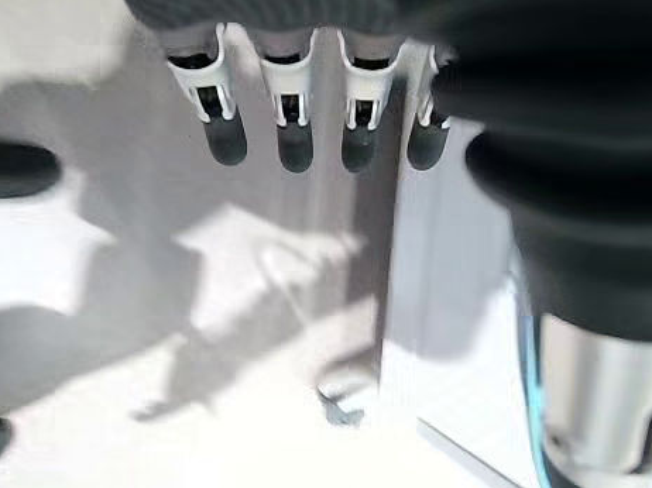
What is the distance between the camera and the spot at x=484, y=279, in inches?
18 in
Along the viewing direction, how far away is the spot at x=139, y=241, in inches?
23 in
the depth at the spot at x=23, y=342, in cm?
54 cm
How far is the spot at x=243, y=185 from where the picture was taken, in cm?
65 cm
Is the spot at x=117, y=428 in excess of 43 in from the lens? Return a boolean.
false
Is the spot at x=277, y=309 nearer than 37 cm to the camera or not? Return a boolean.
false
